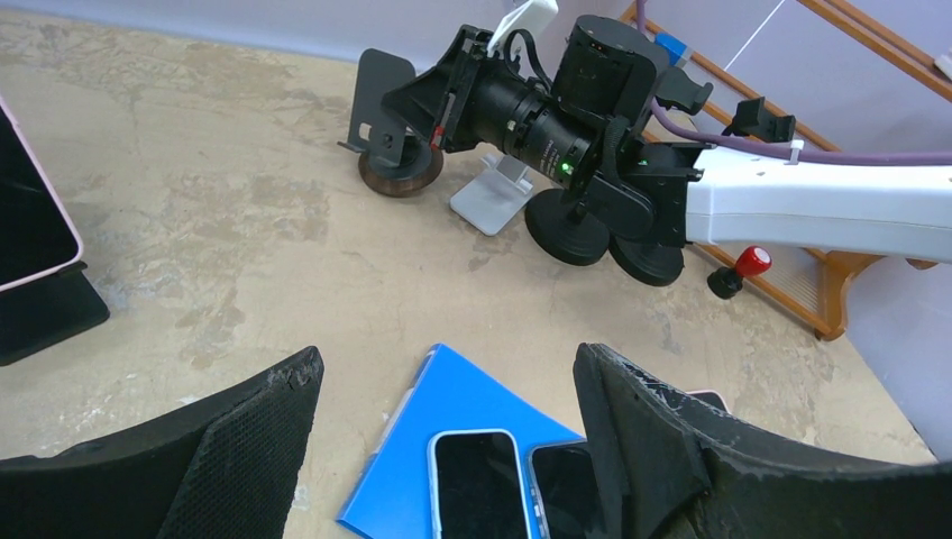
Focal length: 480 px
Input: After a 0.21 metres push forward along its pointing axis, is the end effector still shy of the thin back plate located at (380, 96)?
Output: Yep.
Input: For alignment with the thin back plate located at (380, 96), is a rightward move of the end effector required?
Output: Nope.
